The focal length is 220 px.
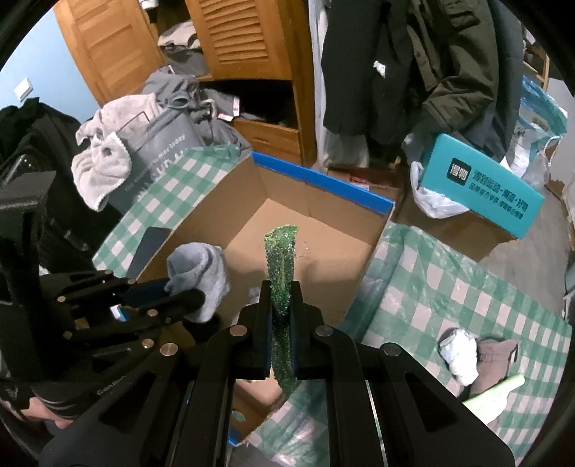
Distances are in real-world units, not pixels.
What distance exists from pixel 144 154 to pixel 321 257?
1.663 ft

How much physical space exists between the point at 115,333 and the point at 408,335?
321 mm

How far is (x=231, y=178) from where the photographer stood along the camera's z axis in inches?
12.43

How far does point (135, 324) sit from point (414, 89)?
66.0 cm

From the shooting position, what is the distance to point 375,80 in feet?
1.287

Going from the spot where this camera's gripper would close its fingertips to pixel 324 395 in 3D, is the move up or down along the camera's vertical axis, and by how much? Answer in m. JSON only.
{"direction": "down", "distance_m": 0.167}

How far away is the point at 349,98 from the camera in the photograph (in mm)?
437

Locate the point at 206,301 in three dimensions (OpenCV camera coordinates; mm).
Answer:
(-55, 54, 159)

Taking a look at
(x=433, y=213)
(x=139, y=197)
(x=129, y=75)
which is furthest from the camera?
(x=129, y=75)

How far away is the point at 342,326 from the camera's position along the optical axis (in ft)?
0.872

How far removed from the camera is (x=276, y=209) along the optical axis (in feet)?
1.295

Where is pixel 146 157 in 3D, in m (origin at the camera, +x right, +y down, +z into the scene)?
(-0.351, -0.200, 0.489)

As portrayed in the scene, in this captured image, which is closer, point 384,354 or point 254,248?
point 384,354

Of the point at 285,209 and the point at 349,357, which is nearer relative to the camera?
the point at 349,357

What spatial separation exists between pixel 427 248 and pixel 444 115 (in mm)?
272

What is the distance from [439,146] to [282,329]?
0.469 m

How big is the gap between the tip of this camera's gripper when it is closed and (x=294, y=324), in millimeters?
44

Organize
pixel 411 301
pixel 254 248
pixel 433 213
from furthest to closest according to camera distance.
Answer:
pixel 433 213 → pixel 254 248 → pixel 411 301

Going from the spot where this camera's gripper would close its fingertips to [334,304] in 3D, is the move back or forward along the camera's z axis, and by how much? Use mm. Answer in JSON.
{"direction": "forward", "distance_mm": 161}

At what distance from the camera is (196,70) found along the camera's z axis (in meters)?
0.776

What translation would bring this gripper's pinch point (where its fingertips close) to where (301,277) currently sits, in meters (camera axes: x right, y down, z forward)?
(0.033, 0.030, 0.191)

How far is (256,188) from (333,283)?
0.200 meters

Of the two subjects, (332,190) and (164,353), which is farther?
(332,190)

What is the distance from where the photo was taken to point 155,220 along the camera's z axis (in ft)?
1.472

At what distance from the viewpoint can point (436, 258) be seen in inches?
11.01

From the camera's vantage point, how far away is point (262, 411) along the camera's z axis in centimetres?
22.3

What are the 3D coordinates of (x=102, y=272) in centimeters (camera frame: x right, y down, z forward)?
(-14.7, 3.4, 14.0)
